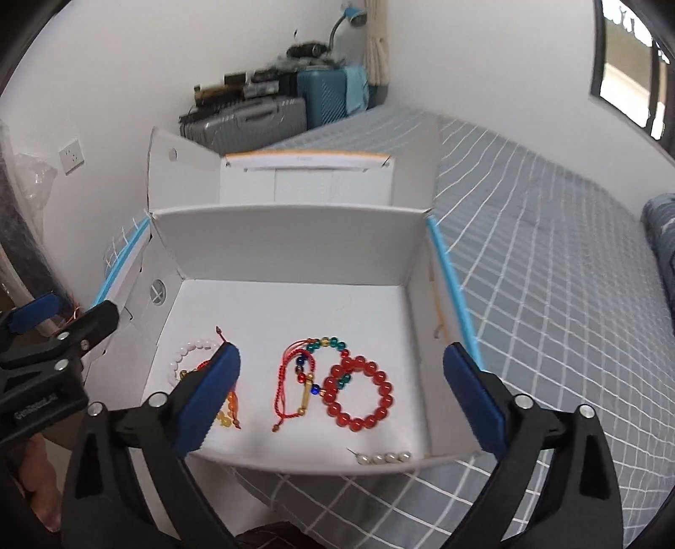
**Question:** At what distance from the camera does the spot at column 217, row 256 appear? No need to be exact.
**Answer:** 12 in.

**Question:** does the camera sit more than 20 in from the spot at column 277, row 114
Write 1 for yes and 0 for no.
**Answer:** 1

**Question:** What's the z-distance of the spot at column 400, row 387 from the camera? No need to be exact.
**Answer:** 10 in.

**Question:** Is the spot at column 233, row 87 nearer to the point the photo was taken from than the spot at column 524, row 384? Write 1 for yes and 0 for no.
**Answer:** 0

